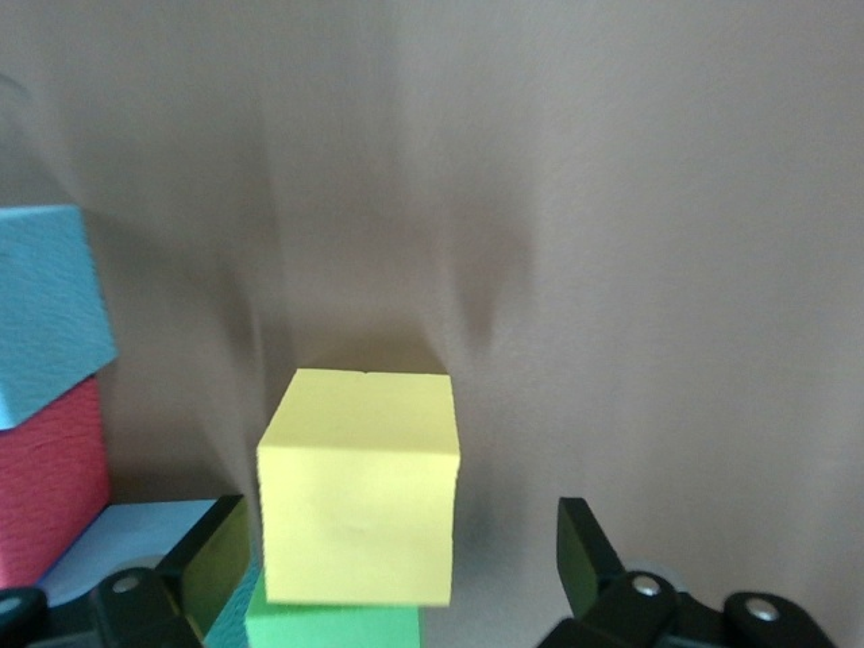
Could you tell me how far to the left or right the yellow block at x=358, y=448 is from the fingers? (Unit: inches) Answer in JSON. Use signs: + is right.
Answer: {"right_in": -0.4}
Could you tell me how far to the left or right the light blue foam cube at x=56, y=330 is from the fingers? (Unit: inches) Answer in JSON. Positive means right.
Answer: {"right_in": -4.6}
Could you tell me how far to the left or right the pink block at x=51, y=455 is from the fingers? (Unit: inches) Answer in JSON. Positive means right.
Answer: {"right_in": -5.0}
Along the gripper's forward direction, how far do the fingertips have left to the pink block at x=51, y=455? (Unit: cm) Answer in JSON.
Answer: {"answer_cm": 2.2}
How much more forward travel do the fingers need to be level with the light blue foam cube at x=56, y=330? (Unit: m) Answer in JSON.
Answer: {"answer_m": 0.014}
